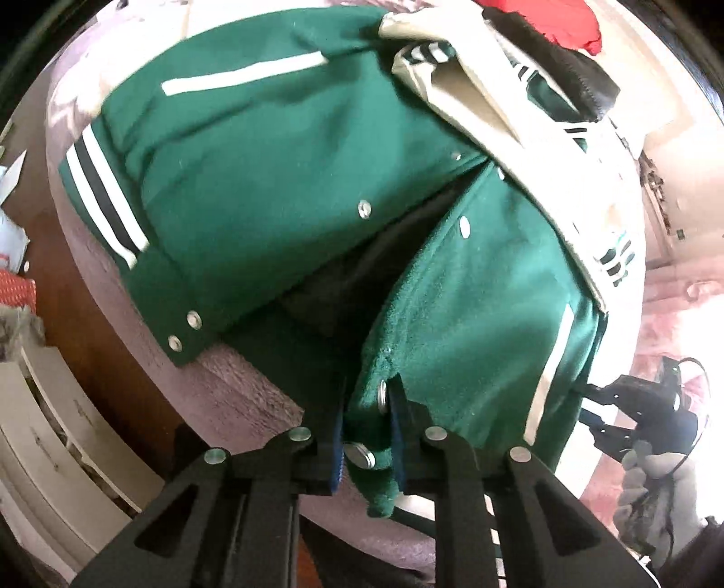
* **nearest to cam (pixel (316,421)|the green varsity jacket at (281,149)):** pixel (316,421)
